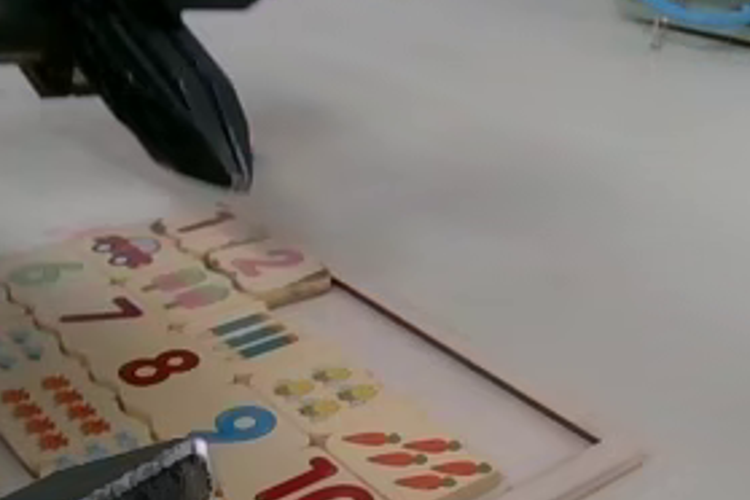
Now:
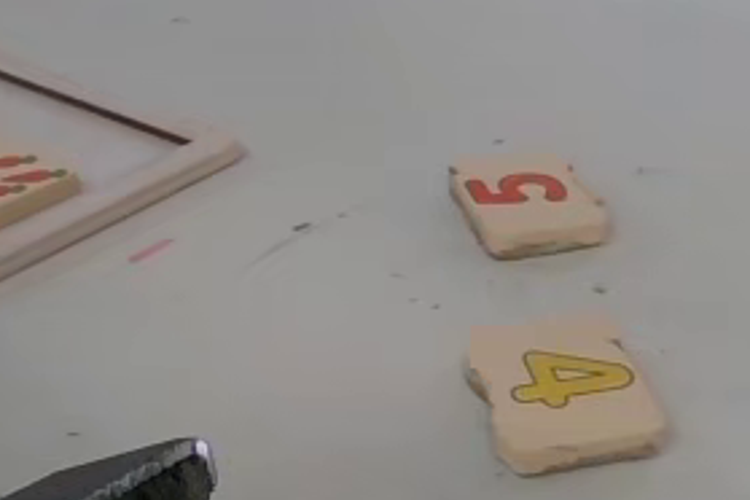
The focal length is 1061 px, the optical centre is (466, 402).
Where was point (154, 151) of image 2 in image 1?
[566, 448]
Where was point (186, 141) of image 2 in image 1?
[595, 440]
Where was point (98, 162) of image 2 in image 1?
[515, 454]
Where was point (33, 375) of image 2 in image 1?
out of view
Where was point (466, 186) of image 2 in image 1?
out of view
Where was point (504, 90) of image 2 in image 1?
out of view
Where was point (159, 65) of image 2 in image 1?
[554, 336]
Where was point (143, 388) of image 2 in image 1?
out of view
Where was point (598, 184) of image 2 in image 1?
out of view
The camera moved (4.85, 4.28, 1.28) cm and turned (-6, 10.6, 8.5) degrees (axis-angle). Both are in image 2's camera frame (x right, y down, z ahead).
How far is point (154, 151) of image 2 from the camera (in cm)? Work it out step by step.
Match in image 1: (566, 448)
Lens distortion: small
Without the rotation = (566, 448) rotated by (6, -10.6, -8.5) degrees = (367, 336)
Shift in x = 367 - 154 = 213 px
Pixels from centre = 367 - 466 = -99 px
Depth = (focal length * move right - pixels from centre * move ahead) / shift = (1061 * 4.85 - (-99) * 1.28) / 213 = (5145.85 - (-126.72)) / 213 = 5272.57 / 213 = 24.8 cm
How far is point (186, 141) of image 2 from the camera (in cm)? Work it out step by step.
Match in image 1: (595, 440)
Lens distortion: small
Without the rotation = (595, 440) rotated by (6, -10.6, -8.5) degrees = (395, 324)
Shift in x = 395 - 186 = 209 px
Pixels from centre = 395 - 466 = -71 px
Depth = (focal length * move right - pixels from centre * move ahead) / shift = (1061 * 4.85 - (-71) * 1.28) / 209 = (5145.85 - (-90.88)) / 209 = 5236.73 / 209 = 25.1 cm
